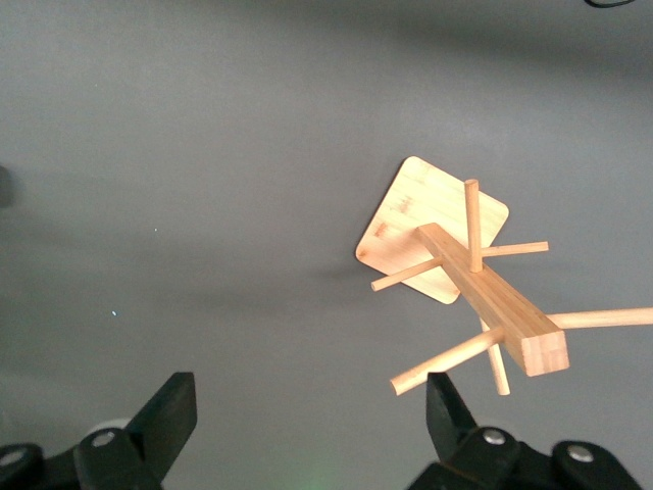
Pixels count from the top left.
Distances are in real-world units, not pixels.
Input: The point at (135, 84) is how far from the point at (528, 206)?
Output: The distance is about 55.7cm.
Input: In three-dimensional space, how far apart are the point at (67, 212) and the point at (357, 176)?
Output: The distance is about 42.0cm.
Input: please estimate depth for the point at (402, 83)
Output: The point at (402, 83) sits about 51.1cm away.
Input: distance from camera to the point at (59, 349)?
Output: It's roughly 61.4cm from the lens.
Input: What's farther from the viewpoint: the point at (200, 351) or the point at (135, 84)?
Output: That's the point at (200, 351).
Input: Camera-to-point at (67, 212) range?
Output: Roughly 56.5cm from the viewpoint.
